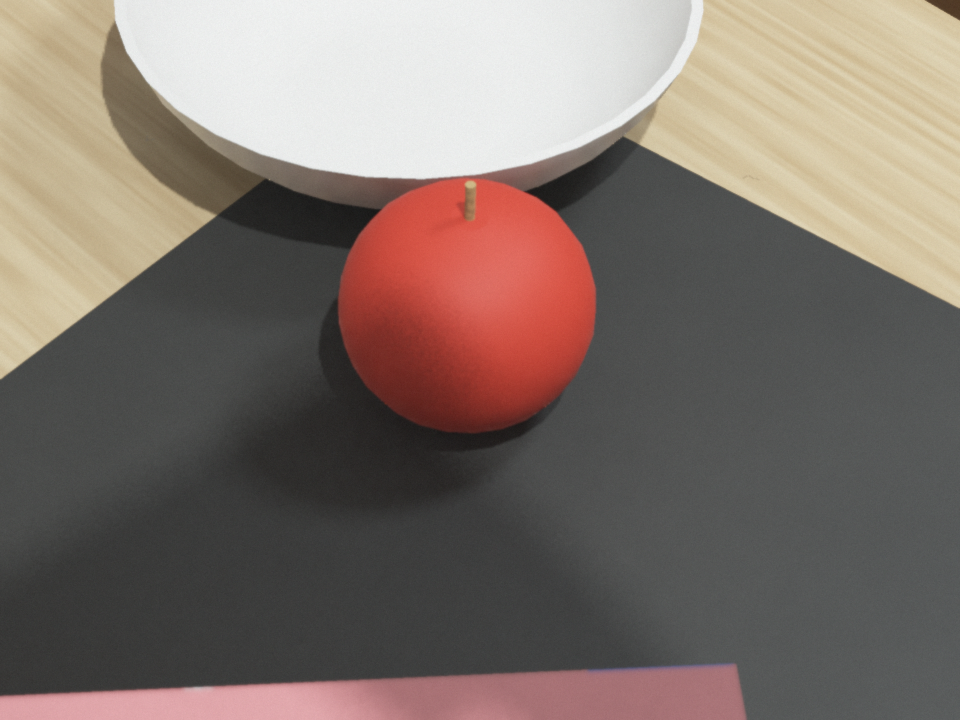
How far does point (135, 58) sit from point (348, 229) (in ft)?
0.23

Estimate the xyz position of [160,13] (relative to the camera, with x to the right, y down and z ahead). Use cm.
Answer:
(-8.8, -9.5, 62.2)

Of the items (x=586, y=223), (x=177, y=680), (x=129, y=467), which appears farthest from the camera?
(x=586, y=223)

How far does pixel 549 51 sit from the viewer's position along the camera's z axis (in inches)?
25.59

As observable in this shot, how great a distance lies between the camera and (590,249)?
600 millimetres

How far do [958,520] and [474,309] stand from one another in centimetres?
12.8

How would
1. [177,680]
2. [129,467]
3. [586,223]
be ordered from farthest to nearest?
[586,223] > [129,467] > [177,680]

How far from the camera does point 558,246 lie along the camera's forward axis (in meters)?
0.53

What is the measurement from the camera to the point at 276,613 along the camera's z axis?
51.3 cm

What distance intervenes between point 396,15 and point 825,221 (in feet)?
0.47

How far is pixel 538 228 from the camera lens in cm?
52.6

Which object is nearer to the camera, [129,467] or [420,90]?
[129,467]

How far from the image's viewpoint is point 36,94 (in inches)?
25.19

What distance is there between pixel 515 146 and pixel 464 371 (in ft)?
0.40

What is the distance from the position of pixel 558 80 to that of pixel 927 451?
0.16 meters

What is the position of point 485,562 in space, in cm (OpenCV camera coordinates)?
(0.1, 4.7, 52.5)

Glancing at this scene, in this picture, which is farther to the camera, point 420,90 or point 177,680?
point 420,90

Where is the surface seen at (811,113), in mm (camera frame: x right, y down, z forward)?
(94, -70, 642)

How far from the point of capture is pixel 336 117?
62.9 centimetres

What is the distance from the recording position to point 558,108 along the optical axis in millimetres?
633

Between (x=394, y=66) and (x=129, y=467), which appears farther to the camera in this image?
(x=394, y=66)

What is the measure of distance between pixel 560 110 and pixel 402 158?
48 millimetres

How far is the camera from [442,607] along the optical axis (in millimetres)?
515
